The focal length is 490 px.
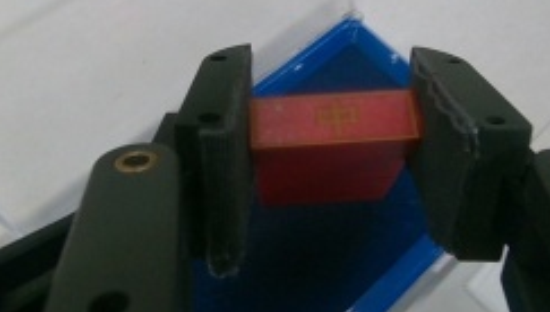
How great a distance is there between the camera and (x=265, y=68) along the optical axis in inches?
7.65

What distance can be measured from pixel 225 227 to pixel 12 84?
0.15 meters

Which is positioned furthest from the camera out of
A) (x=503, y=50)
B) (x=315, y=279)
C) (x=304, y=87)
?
(x=503, y=50)

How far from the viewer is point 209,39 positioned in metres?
0.20

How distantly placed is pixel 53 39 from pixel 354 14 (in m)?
0.12

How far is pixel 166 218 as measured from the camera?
0.216 ft

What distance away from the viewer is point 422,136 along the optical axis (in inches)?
3.80

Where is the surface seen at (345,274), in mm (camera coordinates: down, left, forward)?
(35, -21, 145)

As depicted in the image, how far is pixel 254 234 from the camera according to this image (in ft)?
0.49

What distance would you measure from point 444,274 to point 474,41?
98 mm

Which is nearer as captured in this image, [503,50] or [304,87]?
[304,87]

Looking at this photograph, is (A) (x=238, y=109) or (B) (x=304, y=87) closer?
(A) (x=238, y=109)

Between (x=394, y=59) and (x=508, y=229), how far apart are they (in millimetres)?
104

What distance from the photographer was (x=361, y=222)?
5.96 inches

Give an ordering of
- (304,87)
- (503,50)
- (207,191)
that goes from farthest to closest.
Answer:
(503,50) → (304,87) → (207,191)

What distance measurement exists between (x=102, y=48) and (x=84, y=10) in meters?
0.02

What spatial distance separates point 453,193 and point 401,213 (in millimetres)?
69

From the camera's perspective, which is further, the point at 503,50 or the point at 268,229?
the point at 503,50

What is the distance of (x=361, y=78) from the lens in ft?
0.57

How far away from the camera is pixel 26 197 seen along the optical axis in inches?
6.83

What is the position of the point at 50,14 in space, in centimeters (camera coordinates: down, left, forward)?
(-5.9, 9.4, 20.7)

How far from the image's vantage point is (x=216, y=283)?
0.476ft

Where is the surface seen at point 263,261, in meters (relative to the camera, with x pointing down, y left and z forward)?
(0.031, 0.003, 0.147)
